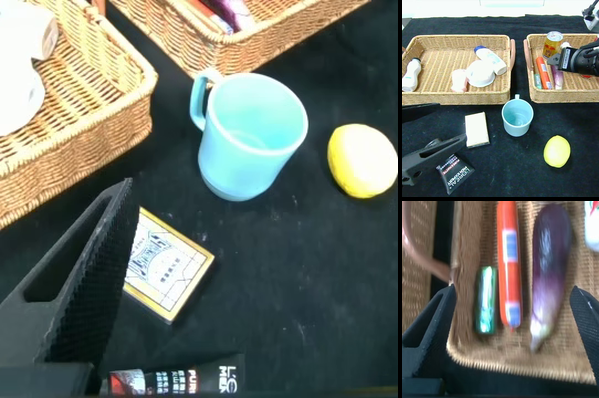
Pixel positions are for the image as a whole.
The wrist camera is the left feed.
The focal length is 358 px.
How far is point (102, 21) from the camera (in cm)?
31.2
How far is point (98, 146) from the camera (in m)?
0.297
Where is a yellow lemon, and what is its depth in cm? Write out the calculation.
Pixel: (364, 161)
Opposite edges: (363, 124), (363, 198)
Size in pixels = 198 - 124 = 74 px
Physical size ≈ 7.4 cm
Distance = focal length × physical size / size in pixels = 358 × 7.4 / 74 = 35.8 cm
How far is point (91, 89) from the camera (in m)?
0.349
